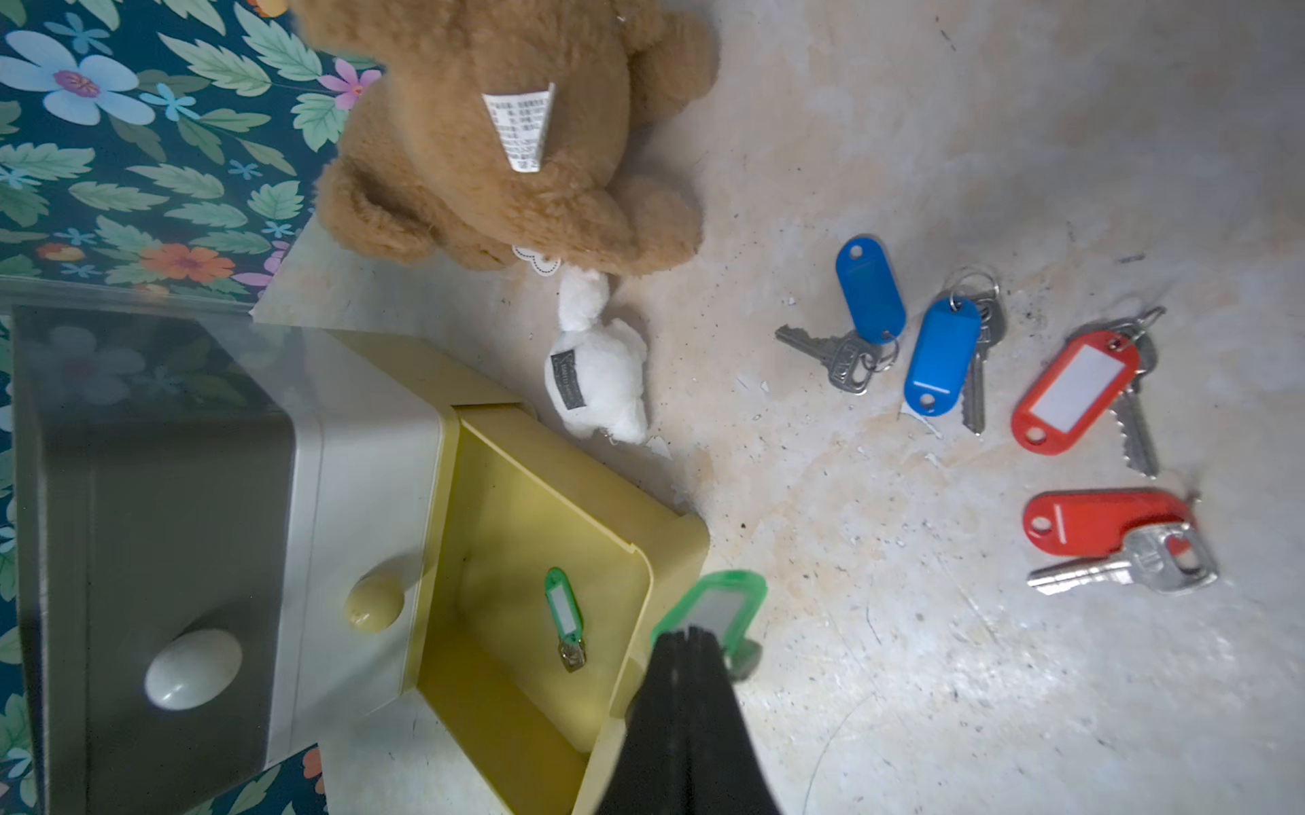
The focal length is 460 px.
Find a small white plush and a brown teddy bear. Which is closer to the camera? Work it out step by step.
Small white plush: at (600, 381), depth ≈ 25.6 cm
Brown teddy bear: at (508, 141), depth ≈ 17.3 cm
Comparison: 17.3 < 25.6
Closer to the camera: brown teddy bear
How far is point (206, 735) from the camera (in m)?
0.222
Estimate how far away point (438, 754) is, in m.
0.435
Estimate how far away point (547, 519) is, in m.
0.333
